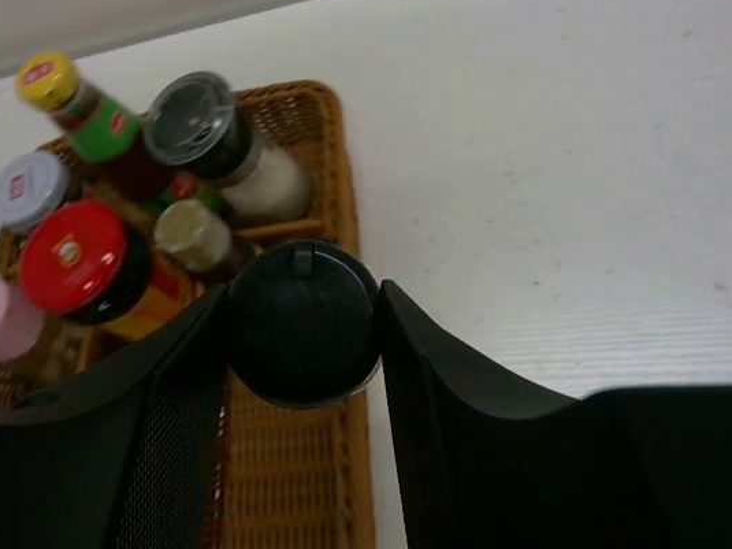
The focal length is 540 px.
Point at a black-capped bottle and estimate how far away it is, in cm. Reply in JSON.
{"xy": [303, 337], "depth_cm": 13.2}
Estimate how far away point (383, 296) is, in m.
0.133
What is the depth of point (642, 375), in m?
0.316
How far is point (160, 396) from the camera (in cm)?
8.5
